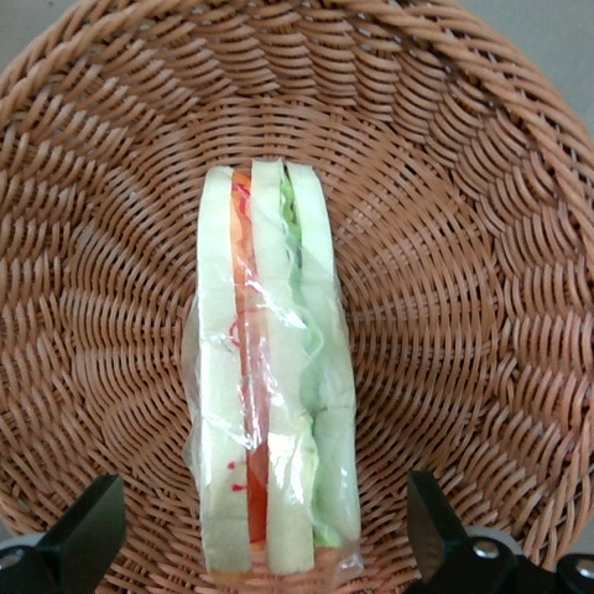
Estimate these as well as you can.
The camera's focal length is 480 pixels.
Along the direction of approach, how far does the basket seen at x=491, y=284 lie ahead of the tips?

~6.1 cm

Euclidean distance, fingertips → the wrapped sandwich seen at x=269, y=395?

~2.9 cm

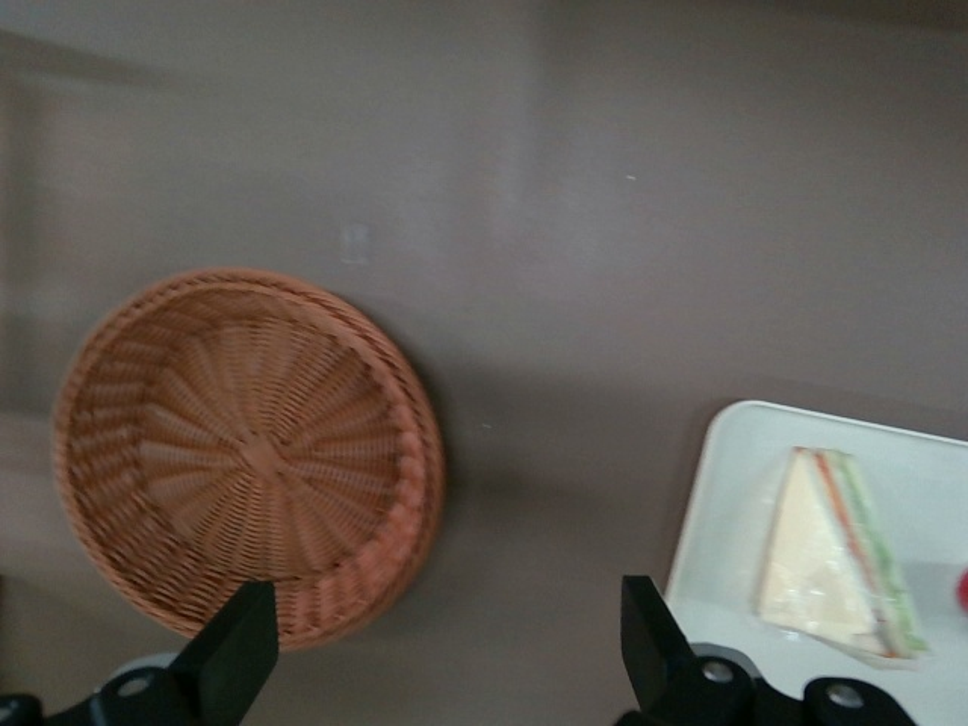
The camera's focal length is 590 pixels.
Along the direction of approach, how far does the way round seen at x=250, y=456 lie ahead of the tips?

~30.6 cm

